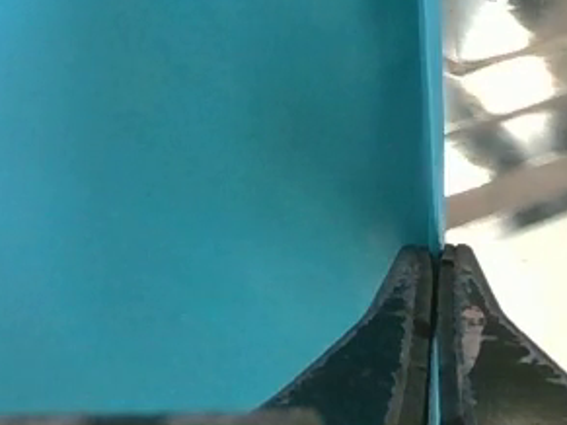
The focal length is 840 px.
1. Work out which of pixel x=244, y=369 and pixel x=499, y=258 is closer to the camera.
pixel x=244, y=369
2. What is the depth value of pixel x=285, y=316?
about 0.163 metres
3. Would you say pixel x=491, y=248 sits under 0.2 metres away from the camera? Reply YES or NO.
NO
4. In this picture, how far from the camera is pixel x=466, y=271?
about 0.122 metres
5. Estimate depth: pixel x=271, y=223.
about 0.155 metres
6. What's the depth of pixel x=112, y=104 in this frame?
about 0.156 metres
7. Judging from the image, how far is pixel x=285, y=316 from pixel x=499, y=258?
about 0.188 metres
